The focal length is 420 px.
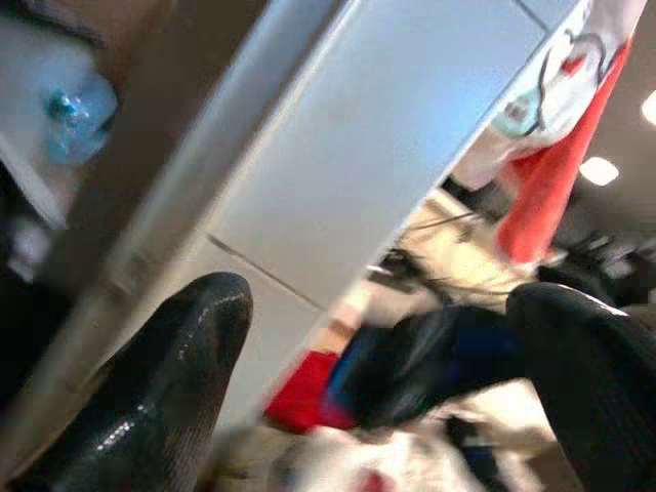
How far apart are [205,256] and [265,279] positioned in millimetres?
54

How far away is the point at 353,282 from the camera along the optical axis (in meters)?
0.37

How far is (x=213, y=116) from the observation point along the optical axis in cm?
29.5

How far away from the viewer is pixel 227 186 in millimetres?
322

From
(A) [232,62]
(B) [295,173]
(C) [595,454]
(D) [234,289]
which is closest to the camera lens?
(C) [595,454]

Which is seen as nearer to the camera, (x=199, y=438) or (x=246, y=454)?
(x=199, y=438)

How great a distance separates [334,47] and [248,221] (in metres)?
0.15

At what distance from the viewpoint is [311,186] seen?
33.4 centimetres

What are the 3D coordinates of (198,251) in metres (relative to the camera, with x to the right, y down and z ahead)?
(-0.109, 0.003, 0.338)

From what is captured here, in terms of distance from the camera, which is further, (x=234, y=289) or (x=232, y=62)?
(x=232, y=62)

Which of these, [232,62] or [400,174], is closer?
[232,62]

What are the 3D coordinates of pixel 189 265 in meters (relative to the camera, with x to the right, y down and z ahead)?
(-0.118, 0.015, 0.342)

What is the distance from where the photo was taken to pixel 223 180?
319mm

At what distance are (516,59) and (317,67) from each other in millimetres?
158

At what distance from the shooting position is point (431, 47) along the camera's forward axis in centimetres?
31.3

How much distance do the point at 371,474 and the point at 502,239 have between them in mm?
269

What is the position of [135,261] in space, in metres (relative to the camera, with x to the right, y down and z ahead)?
(-0.153, 0.011, 0.323)

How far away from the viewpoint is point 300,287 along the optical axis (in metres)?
0.36

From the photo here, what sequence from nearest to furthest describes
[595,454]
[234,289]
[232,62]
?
[595,454] → [234,289] → [232,62]

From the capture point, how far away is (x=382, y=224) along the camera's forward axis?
357mm

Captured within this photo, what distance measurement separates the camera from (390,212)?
0.35m

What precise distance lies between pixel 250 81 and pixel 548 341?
0.879 ft
